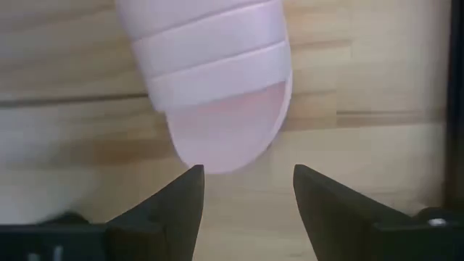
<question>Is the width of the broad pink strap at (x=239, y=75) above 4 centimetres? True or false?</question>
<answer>false</answer>
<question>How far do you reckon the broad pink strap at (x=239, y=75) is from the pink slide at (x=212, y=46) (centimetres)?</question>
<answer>2.4 centimetres</answer>
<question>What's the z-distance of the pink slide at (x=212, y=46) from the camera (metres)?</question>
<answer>0.136 metres</answer>
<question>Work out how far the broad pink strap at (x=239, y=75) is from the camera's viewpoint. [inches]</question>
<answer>5.7 inches</answer>
